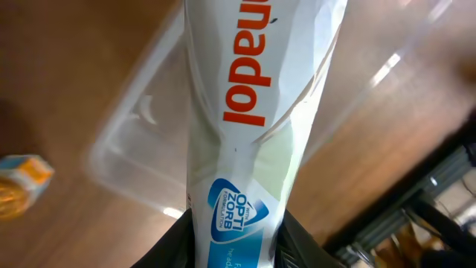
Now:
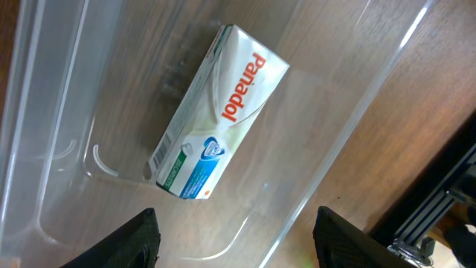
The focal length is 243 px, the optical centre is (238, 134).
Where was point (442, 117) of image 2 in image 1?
[409, 147]
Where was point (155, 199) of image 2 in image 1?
[176, 154]
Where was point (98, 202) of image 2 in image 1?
[132, 144]
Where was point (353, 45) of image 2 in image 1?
[354, 71]
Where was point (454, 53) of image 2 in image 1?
[425, 99]
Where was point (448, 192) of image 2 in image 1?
[404, 212]
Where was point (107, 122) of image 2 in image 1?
[163, 80]
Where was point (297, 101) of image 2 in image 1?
hidden
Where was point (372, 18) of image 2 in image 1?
[372, 56]
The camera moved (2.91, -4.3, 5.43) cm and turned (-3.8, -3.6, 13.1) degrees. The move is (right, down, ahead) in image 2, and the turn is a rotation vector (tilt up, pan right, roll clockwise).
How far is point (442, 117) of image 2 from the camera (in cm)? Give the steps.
In image 1: (409, 147)
Lens distortion: small
Corrected for the turn = (409, 147) rotated by (3.8, 3.6, -13.1) degrees = (430, 88)
Disparity in y = 88 - 117 = -29 px
Pixels from centre = 88 - 134 = -46 px
Depth = (focal length * move down - pixels from centre * move ahead) / disparity = (243 * (-4.3) - (-46) * 5.43) / (-29) = (-1044.9 - (-249.78)) / (-29) = -795.12 / (-29) = 27.4 cm
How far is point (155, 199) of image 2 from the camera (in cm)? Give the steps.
In image 1: (176, 154)
Lens distortion: small
Corrected for the turn = (176, 154) rotated by (3.8, 3.6, -13.1) degrees = (196, 149)
Disparity in y = 149 - 199 = -50 px
Pixels from centre = 149 - 134 = 15 px
Depth = (focal length * move down - pixels from centre * move ahead) / disparity = (243 * (-4.3) - 15 * 5.43) / (-50) = (-1044.9 - 81.45) / (-50) = -1126.35 / (-50) = 22.5 cm
